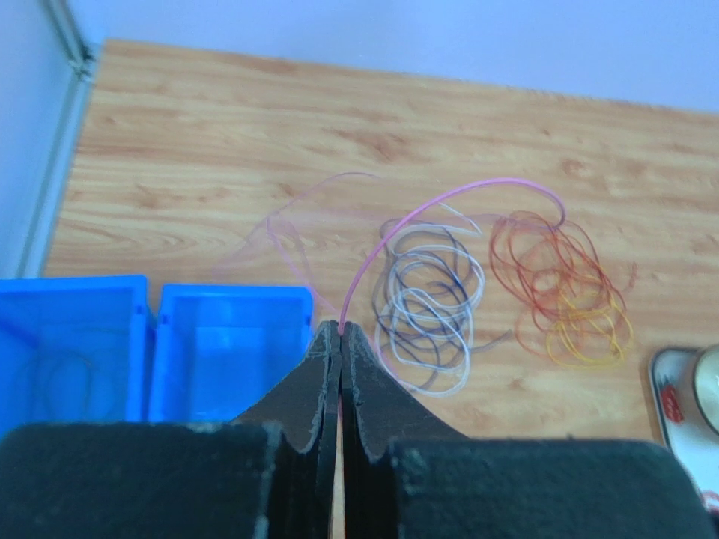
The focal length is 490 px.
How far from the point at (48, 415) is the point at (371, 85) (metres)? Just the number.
0.636
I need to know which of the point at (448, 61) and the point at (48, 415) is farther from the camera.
point at (448, 61)
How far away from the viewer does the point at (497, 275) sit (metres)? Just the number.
0.685
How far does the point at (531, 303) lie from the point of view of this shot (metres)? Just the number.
0.677
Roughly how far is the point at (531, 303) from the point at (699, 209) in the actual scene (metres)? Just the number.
0.366
